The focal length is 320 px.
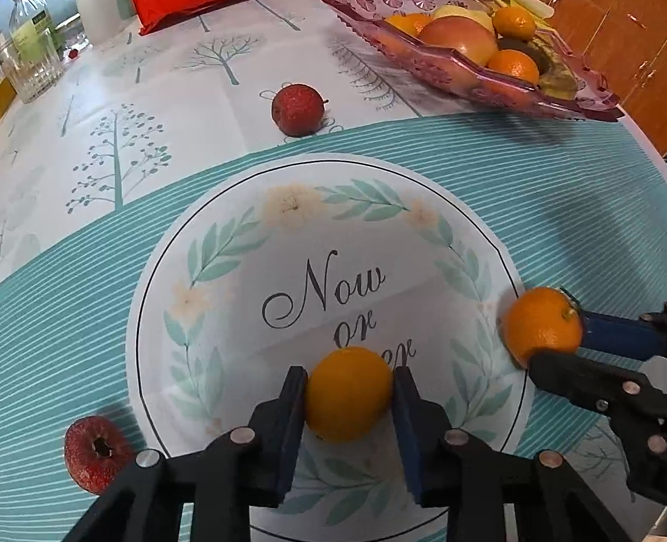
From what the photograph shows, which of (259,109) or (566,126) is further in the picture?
(566,126)

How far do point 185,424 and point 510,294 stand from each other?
0.171m

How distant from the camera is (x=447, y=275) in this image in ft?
0.498

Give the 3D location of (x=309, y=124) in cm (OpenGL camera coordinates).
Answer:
(-1.4, 8.7, -17.4)

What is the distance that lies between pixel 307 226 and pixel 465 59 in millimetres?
124

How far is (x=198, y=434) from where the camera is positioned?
113 mm

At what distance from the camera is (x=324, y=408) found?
100 mm

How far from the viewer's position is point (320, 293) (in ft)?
0.472

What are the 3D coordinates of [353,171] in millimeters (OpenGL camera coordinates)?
(11, 57, -176)

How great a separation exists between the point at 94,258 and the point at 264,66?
199 millimetres

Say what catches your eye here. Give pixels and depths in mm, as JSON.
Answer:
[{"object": "printed circle", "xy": [222, 318], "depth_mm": 136}]

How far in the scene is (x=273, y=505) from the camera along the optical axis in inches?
2.42

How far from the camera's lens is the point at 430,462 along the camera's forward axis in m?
0.067

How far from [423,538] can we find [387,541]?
1.6 centimetres

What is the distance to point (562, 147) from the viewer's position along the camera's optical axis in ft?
0.712

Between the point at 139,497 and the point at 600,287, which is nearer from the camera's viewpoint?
the point at 139,497

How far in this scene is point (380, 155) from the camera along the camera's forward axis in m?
0.184

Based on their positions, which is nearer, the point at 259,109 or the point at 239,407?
the point at 239,407
